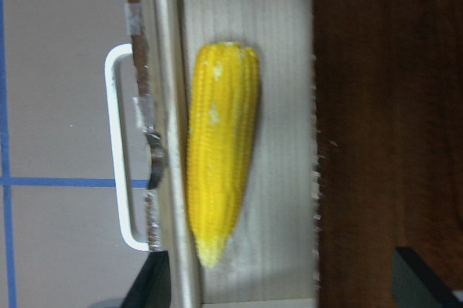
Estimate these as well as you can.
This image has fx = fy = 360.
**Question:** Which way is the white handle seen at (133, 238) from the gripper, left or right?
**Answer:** Left.

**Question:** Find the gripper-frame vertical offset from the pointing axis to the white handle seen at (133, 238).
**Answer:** 11.5cm down.

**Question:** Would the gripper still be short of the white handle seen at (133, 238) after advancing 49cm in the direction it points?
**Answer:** No.

